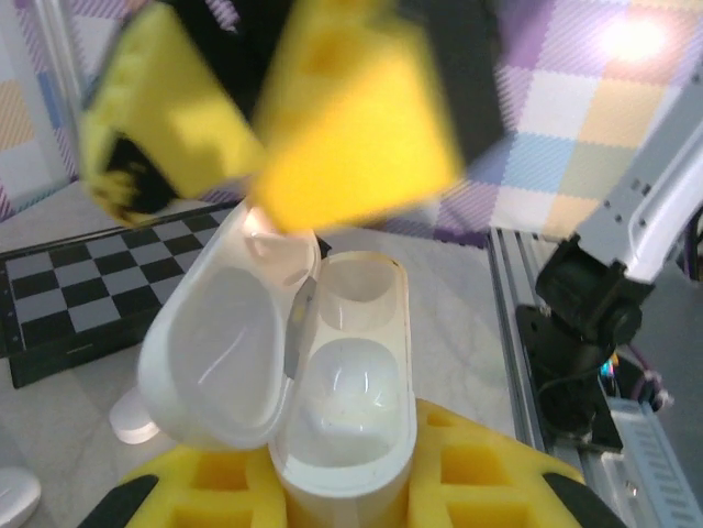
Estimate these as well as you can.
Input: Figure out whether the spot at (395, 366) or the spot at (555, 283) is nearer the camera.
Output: spot at (395, 366)
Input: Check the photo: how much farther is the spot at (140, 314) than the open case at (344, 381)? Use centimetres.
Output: 36.2
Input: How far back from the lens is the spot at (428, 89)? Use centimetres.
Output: 6.9
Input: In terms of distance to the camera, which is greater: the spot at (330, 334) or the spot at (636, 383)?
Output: spot at (636, 383)
